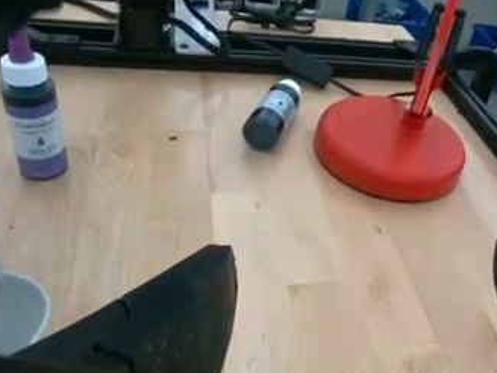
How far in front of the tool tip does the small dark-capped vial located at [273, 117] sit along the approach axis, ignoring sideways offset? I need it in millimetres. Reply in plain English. About 338 millimeters.
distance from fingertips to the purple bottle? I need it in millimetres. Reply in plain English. approx 316 millimeters
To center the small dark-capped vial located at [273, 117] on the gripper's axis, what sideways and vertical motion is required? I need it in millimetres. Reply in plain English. Move 54 millimeters left and 52 millimeters down.
